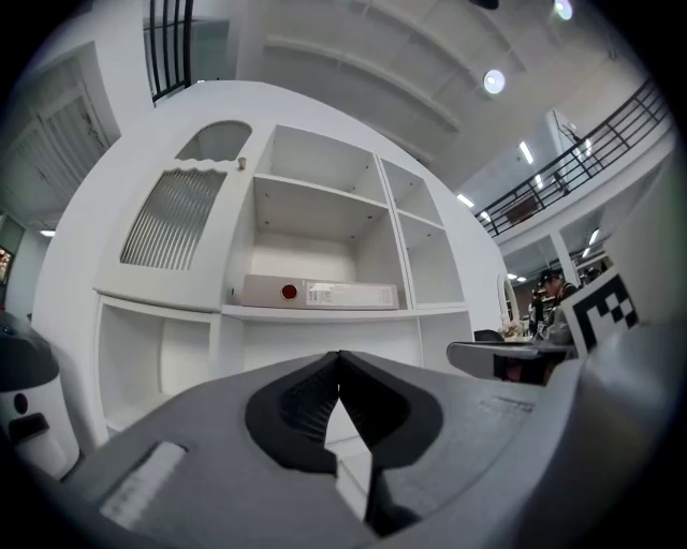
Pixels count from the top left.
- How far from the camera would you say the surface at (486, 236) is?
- about 1574 millimetres
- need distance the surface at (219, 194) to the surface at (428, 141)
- about 6009 millimetres
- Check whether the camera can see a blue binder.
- no
